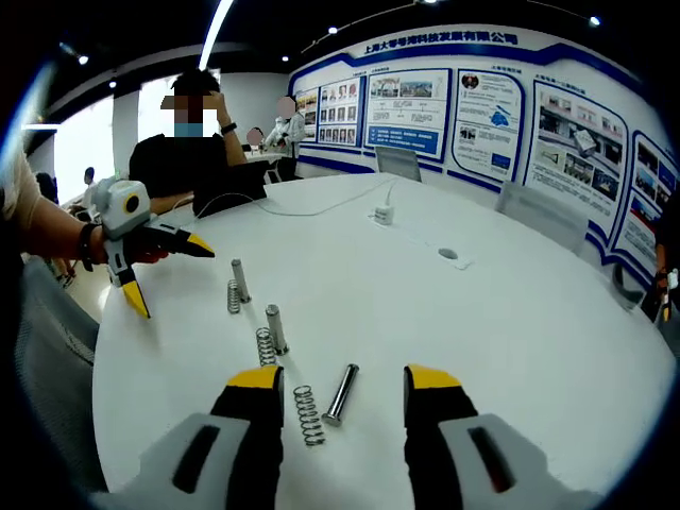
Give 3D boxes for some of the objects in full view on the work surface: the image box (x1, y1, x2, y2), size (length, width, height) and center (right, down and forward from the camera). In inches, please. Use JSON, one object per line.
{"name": "metal pin", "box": [266, 304, 289, 356], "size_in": [0.5, 0.4, 2.3], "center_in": [-2.2, 2.8, 7.3]}

